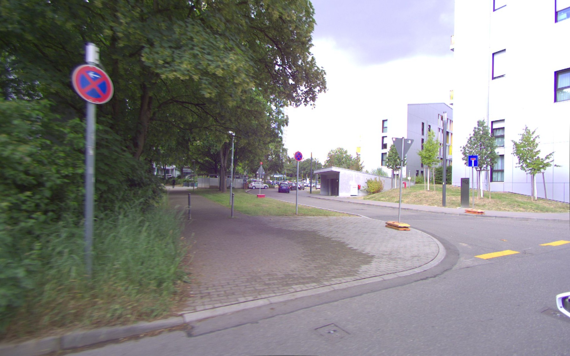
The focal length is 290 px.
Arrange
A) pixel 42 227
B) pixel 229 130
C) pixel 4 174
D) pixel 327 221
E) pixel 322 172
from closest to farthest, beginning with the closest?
1. pixel 4 174
2. pixel 42 227
3. pixel 229 130
4. pixel 327 221
5. pixel 322 172

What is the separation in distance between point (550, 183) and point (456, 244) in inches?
802

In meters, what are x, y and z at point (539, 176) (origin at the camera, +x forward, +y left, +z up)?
(19.67, -17.00, 0.25)

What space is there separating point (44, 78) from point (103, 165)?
2037mm

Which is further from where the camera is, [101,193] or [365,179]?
[365,179]

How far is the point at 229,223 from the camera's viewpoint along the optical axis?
9451 millimetres

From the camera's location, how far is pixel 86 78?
3.42 meters

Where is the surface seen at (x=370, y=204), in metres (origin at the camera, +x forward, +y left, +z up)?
(21.12, -6.04, -1.69)

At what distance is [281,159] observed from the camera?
63.5 meters

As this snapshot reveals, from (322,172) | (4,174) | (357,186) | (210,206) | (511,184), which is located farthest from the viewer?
(322,172)

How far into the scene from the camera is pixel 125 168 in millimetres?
5617

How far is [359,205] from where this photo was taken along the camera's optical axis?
19.9 meters

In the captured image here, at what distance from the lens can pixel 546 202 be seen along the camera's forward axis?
18.8 meters

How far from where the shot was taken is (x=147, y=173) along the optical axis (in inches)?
335

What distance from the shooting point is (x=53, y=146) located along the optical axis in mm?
4288

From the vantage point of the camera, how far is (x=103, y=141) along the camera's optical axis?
214 inches

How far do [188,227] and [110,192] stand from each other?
284cm

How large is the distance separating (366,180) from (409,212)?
60.5 feet

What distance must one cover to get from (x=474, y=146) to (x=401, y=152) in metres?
13.0

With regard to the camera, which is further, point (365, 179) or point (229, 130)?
point (365, 179)

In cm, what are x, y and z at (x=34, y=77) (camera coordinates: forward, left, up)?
(484, 418, 163)

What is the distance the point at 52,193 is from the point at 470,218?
48.4 ft
